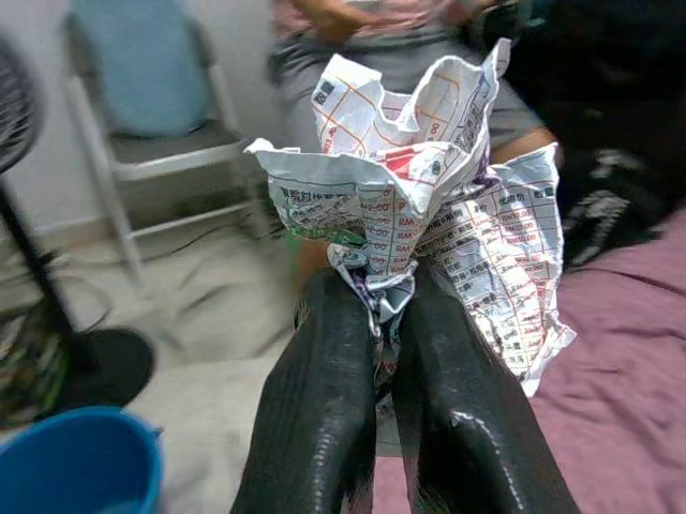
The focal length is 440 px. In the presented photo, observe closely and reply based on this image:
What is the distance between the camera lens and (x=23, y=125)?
0.65 m

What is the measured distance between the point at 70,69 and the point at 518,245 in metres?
1.37

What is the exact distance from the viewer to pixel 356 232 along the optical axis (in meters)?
0.08

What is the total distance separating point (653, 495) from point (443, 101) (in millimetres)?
415

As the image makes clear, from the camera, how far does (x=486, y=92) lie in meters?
0.08

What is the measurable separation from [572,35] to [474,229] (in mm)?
1145

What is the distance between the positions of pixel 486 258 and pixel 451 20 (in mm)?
957

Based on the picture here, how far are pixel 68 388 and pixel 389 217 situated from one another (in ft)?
3.67

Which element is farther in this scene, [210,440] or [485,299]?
[210,440]

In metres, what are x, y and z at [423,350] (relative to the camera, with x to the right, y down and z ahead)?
(0.012, 0.014, 0.065)

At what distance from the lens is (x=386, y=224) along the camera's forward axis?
0.07 m

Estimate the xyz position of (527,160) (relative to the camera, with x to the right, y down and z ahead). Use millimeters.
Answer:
(47, -24, 110)

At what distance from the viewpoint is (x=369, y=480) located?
6.2cm

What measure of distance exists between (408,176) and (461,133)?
0.072 feet

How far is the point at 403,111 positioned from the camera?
0.08m

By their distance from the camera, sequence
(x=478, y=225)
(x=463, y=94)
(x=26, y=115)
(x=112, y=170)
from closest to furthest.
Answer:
(x=463, y=94), (x=478, y=225), (x=26, y=115), (x=112, y=170)

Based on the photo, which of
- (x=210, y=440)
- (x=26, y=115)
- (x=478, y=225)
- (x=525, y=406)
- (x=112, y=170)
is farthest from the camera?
(x=112, y=170)

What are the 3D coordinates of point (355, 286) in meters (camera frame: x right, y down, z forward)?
(0.002, 0.005, 0.075)

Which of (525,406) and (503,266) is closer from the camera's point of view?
(525,406)

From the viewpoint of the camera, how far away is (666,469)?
371 mm

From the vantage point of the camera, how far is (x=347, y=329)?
0.07 meters

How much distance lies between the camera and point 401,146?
8.5cm
